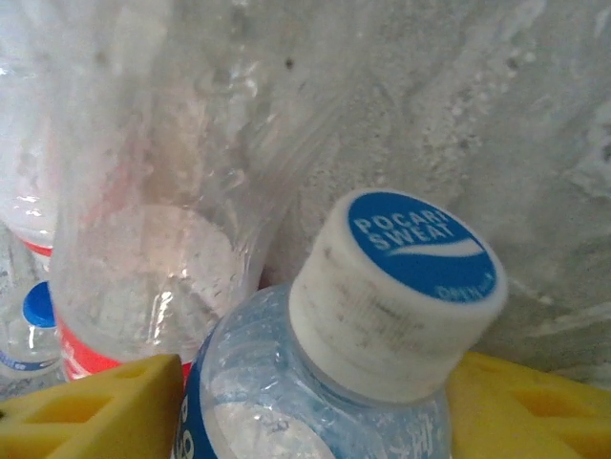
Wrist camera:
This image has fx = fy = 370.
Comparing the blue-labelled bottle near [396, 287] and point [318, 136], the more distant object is point [318, 136].
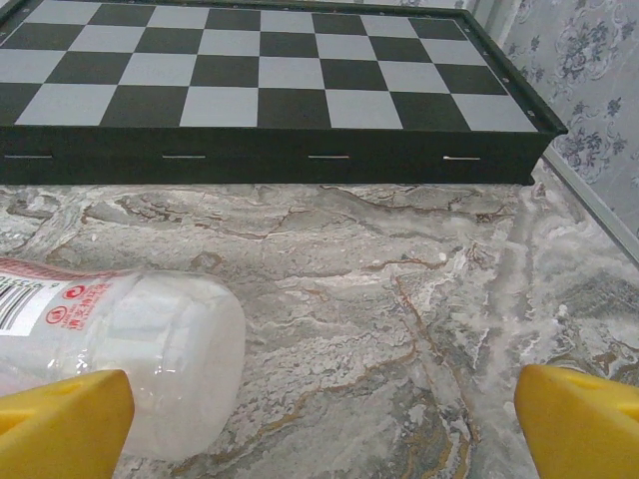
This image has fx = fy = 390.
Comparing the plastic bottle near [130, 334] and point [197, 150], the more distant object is point [197, 150].
